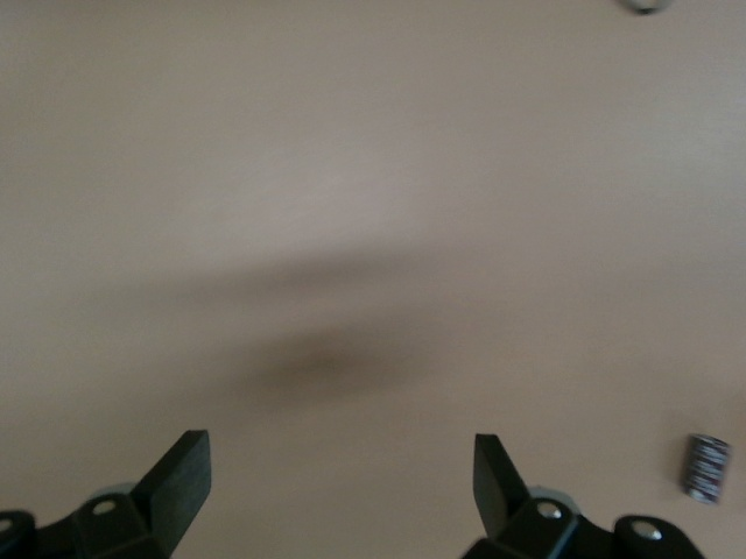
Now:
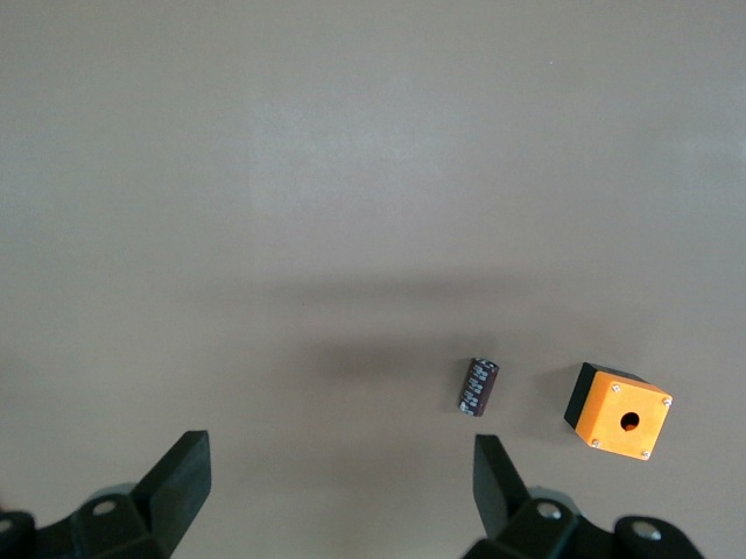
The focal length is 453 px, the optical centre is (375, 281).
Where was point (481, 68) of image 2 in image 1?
[672, 119]
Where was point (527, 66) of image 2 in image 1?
[718, 111]
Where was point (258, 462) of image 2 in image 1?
out of view
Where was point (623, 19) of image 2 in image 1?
out of view
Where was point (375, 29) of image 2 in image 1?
[559, 90]
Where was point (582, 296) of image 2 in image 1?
out of view
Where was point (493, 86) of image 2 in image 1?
[686, 138]
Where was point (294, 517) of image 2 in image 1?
out of view
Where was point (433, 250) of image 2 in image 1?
[640, 327]
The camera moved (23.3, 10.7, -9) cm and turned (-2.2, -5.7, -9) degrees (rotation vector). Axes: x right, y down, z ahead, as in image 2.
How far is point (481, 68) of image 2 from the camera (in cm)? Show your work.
In image 1: (672, 119)
Lens distortion: small
Corrected for the turn = (672, 119) rotated by (2.2, 5.7, 9) degrees = (772, 143)
Shift in x = 772 - 481 = 291 px
Pixels from centre = 772 - 375 = 397 px
Depth = (focal length · move right - pixels from centre · move ahead) / shift = (453 · 23.3 - 397 · (-9)) / 291 = (10554.9 - (-3573)) / 291 = 14127.9 / 291 = 48.5 cm
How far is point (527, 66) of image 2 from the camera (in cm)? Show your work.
In image 1: (718, 111)
Lens distortion: small
Corrected for the turn = (718, 111) rotated by (2.2, 5.7, 9) degrees = (828, 140)
Shift in x = 828 - 527 = 301 px
Pixels from centre = 828 - 375 = 453 px
Depth = (focal length · move right - pixels from centre · move ahead) / shift = (453 · 23.3 - 453 · (-9)) / 301 = (10554.9 - (-4077)) / 301 = 14631.9 / 301 = 48.6 cm
